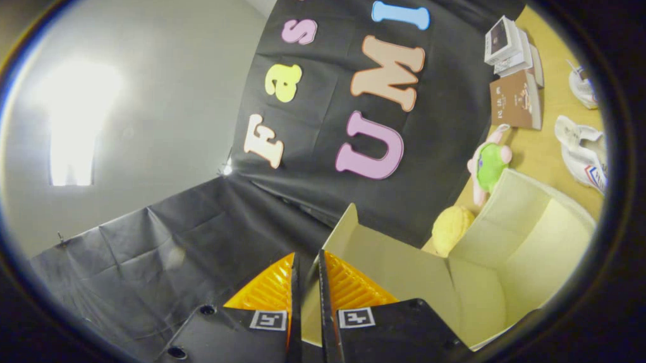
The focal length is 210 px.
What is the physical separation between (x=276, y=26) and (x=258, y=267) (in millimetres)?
1479

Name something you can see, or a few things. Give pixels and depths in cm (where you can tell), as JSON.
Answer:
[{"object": "table", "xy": [542, 153]}, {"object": "box lid", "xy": [387, 266]}, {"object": "brown book", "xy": [516, 101]}, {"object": "green-and-pink plush", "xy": [489, 164]}, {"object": "yellow plush", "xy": [451, 227], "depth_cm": 50.1}]

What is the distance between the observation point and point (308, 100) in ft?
3.186

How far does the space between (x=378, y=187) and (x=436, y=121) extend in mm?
452

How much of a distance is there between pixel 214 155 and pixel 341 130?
96.8 cm

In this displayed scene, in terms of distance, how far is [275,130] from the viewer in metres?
1.098

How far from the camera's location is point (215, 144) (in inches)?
52.66

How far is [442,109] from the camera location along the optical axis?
758 mm

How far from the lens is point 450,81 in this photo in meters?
0.693

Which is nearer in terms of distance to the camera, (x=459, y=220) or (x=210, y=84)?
(x=459, y=220)

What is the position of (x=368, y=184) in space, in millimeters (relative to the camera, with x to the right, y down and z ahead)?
(225, 19, 1000)

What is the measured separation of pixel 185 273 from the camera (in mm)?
629

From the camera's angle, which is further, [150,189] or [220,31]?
[150,189]

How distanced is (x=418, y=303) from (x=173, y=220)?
1089 millimetres

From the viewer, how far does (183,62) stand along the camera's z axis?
84.4 cm

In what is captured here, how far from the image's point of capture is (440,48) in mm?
637

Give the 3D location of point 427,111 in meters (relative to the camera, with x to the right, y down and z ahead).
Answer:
(0.472, -0.350, 0.790)

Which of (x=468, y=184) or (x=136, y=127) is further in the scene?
(x=136, y=127)
